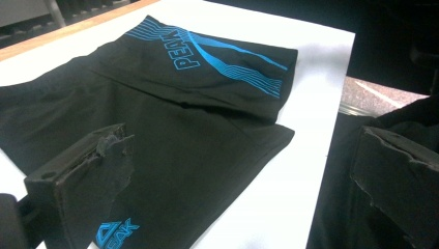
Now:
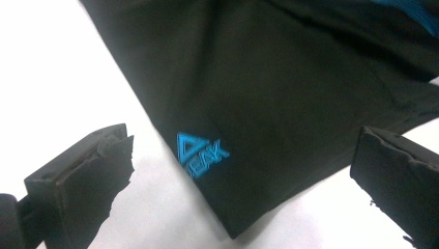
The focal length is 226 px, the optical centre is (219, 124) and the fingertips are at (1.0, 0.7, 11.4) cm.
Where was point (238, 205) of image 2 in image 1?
out of view
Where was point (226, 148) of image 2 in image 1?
[136, 222]
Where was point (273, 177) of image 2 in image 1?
[176, 232]
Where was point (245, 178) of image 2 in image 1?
[154, 240]
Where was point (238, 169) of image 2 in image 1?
[147, 235]
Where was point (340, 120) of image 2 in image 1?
[221, 170]
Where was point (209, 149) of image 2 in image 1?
[122, 228]
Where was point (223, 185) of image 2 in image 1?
out of view
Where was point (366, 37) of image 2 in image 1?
[226, 106]
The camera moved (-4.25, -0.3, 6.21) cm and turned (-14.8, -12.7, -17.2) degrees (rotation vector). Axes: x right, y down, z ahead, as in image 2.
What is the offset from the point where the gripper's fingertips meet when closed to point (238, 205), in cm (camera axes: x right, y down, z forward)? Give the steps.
Same point in image 1: out of view, so can't triangulate
Estimated depth: about 12.8 cm
Right of the camera = (x - centre x) * depth / focal length = (238 - 219) * 12.8 / 226 = 1.1 cm
Down from the camera = (y - centre y) * depth / focal length = (205 - 124) * 12.8 / 226 = 4.6 cm
From the fingertips = (right, down, depth) - fingertips = (1.1, 4.6, 12.8) - (1.0, 0.7, 11.4) = (0.1, 3.9, 1.4) cm
Between the fingers? no
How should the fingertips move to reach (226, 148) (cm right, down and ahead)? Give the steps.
Same point in image 1: (136, 222)
Lens distortion: small
With the camera's turn undone = (136, 222) rotated by (14.8, 12.7, 17.2) degrees = (178, 137)
Shift in x = 178 - 226 = -48 px
Pixels from centre = 178 - 219 = -41 px
Depth = (focal length * move right - pixels from centre * move ahead) / shift = (226 * (-4.25) - (-41) * 6.21) / (-48) = (-960.5 - (-254.61)) / (-48) = -705.89 / (-48) = 14.7 cm
Right of the camera = (x - centre x) * depth / focal length = (226 - 219) * 14.7 / 226 = 0.5 cm
Down from the camera = (y - centre y) * depth / focal length = (148 - 124) * 14.7 / 226 = 1.6 cm
From the fingertips = (right, down, depth) - fingertips = (0.5, 1.6, 14.7) - (1.0, 0.7, 11.4) = (-0.5, 0.9, 3.3) cm
Between the fingers? no
